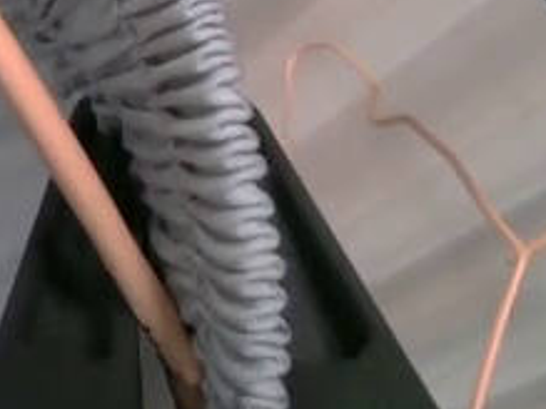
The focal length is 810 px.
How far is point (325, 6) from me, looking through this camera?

roughly 1026mm

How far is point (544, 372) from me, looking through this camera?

roughly 1027mm

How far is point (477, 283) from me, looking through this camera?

roughly 1034mm

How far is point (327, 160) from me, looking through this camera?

roughly 1078mm

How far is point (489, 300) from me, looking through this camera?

roughly 1021mm

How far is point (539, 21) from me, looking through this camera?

roughly 920mm

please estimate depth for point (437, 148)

roughly 1011mm

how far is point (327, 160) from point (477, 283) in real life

roughly 225mm

